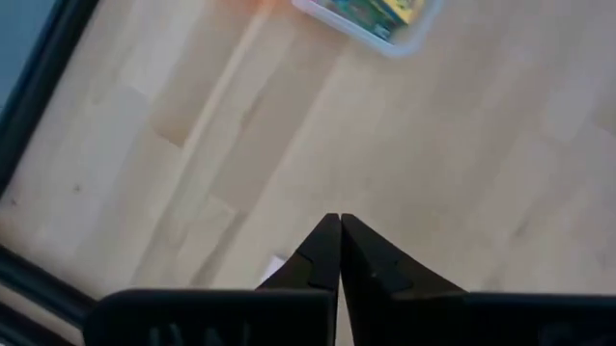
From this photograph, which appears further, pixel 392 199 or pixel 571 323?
pixel 392 199

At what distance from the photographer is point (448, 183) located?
30.6 cm

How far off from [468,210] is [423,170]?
6.0 cm

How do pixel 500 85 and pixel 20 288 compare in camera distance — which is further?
pixel 20 288

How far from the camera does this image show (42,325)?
0.33 metres

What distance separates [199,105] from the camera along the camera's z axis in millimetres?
317

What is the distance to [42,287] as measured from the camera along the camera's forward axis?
322mm

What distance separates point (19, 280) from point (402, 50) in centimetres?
45.4

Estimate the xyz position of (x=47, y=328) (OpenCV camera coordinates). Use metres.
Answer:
(-0.277, 0.166, 0.331)

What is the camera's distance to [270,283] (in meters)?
0.06

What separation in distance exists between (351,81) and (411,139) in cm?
8.2

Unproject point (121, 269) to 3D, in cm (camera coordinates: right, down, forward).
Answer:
(-19.7, 10.2, 32.7)

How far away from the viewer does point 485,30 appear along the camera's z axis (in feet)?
0.98

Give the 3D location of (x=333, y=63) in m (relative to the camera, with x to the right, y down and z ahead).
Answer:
(0.025, -0.108, 0.307)

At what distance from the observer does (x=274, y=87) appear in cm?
31.2

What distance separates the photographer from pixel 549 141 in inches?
11.75

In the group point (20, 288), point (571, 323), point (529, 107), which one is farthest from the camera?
point (20, 288)

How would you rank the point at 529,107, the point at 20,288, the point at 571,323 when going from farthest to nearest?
the point at 20,288
the point at 529,107
the point at 571,323

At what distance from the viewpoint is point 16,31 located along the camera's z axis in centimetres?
31.2

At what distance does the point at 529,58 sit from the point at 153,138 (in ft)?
1.25

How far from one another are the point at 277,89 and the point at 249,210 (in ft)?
0.41

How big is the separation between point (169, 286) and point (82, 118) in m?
0.20
